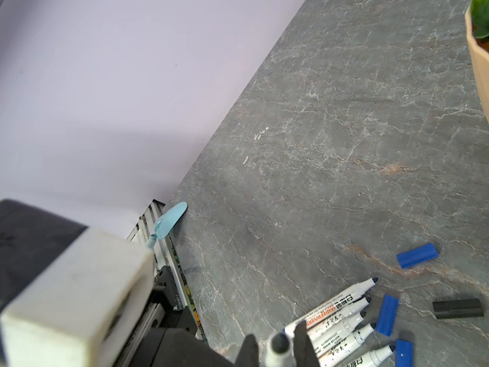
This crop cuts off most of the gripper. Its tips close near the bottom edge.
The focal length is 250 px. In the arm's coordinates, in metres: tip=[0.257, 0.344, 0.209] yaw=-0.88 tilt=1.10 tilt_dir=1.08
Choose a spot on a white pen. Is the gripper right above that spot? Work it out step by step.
White pen: pixel (354, 291)
Where the gripper would land: (398, 349)
Error right in the image: about -0.031 m
Error up in the image: about 0.050 m
Image right, in the arm's axes = (cos(yaw), sin(yaw)) = (cos(-0.88), sin(-0.88)) = (0.637, -0.771)
Image up, in the arm's axes = (-sin(yaw), cos(yaw)) = (0.771, 0.637)
Move = error right * image right + error up * image up = -0.031 * (0.637, -0.771) + 0.050 * (0.771, 0.637) = (0.019, 0.056) m
New position = tip + move = (0.257, 0.344) + (0.019, 0.056) = (0.276, 0.400) m
Length of the move = sqrt(0.019^2 + 0.056^2) = 0.059 m
Lined up (within 0.02 m)? 0.059 >= 0.02, so no
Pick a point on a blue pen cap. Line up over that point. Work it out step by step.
Blue pen cap: pixel (422, 254)
Where the gripper would land: (398, 349)
Error right in the image: about 0.039 m
Error up in the image: about 0.074 m
Image right, in the arm's axes = (cos(yaw), sin(yaw)) = (cos(-0.88), sin(-0.88)) = (0.637, -0.771)
Image up, in the arm's axes = (-sin(yaw), cos(yaw)) = (0.771, 0.637)
Move = error right * image right + error up * image up = 0.039 * (0.637, -0.771) + 0.074 * (0.771, 0.637) = (0.082, 0.017) m
New position = tip + move = (0.257, 0.344) + (0.082, 0.017) = (0.339, 0.361) m
Length of the move = sqrt(0.082^2 + 0.017^2) = 0.084 m
Lined up already (within 0.02 m)? 0.084 >= 0.02, so no
